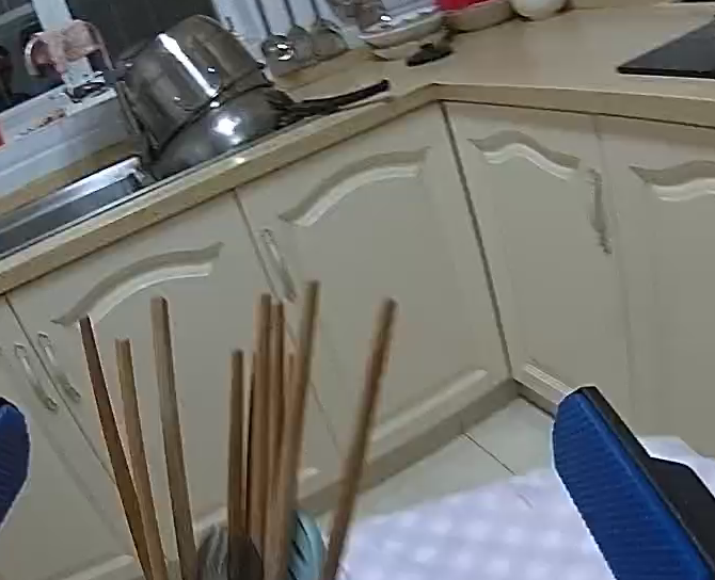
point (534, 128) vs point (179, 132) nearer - Point (534, 128)
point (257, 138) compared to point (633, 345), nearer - Point (633, 345)
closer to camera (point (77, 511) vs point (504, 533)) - Point (504, 533)
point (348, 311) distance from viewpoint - 1262 mm
